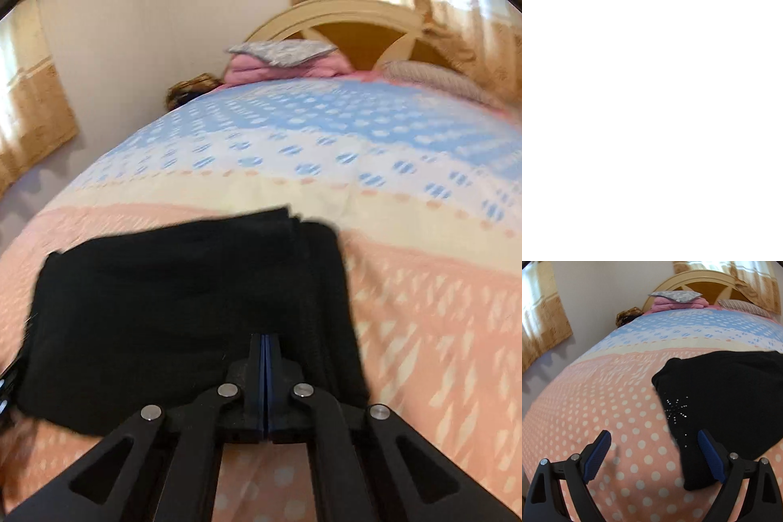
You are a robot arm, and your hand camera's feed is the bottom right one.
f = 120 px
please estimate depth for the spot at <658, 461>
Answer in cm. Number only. 10.7
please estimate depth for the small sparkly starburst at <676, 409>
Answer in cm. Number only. 13.4
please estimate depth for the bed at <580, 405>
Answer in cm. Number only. 20.4
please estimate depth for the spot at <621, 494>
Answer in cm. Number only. 8.5
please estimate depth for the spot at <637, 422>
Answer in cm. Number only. 15.4
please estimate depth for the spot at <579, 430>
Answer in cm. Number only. 15.9
